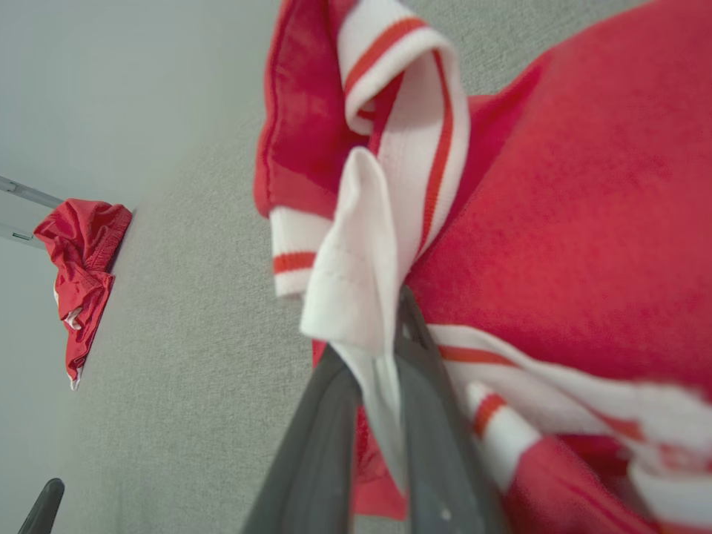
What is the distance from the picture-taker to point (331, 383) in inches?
2.74

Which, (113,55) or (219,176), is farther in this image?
(113,55)

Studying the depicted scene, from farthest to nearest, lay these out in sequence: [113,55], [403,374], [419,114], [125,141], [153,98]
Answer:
[125,141]
[153,98]
[113,55]
[419,114]
[403,374]

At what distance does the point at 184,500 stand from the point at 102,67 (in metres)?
0.799

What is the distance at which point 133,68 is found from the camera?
2.274 ft

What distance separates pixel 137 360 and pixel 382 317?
0.324 m

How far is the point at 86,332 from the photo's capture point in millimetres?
466

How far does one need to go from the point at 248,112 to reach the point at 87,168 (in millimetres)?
854

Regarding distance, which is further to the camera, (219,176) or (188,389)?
(219,176)

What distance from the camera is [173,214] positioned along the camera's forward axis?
389mm

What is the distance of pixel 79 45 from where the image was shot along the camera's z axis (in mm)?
645

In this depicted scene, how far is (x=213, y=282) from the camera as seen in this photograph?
275 millimetres

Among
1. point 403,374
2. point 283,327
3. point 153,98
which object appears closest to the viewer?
point 403,374

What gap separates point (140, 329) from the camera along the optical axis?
1.122 feet

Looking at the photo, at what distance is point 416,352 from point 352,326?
0.046ft

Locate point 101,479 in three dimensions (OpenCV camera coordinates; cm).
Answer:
(-22.0, 18.4, 31.2)

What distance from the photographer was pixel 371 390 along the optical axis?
72mm

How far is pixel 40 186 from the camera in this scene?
1018 mm

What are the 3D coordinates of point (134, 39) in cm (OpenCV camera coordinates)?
(-39.3, -40.3, 63.8)

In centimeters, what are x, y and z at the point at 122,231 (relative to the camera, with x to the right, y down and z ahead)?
(-33.2, -5.1, 52.1)

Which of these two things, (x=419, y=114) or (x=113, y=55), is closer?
(x=419, y=114)

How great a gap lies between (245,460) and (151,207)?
15.01 inches

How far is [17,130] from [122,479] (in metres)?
0.944
